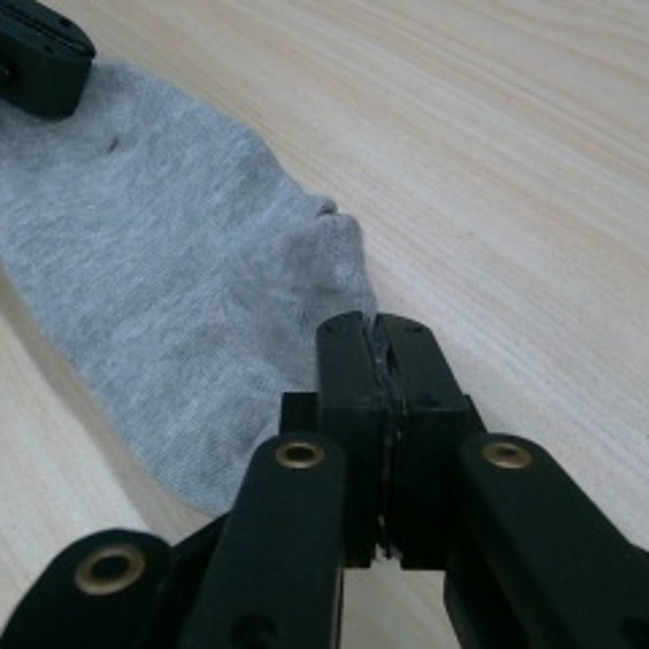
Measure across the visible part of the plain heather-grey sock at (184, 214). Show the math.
Actual span ≈ 8.5 cm
Edge pixels: (66, 352), (253, 135)
Span in the image = √((253 − 66)² + (352 − 135)²) = 286 px
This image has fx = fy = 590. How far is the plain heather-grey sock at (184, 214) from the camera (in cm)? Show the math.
Depth = focal length × actual span ÷ span in the image = 590 × 8.5 ÷ 286 = 17.5 cm
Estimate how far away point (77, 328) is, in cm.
16.7
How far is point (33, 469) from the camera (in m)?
0.155
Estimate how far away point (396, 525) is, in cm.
7.7
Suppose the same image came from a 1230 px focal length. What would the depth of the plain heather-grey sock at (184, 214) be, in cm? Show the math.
Depth = focal length × actual span ÷ span in the image = 1230 × 8.5 ÷ 286 = 36.6 cm
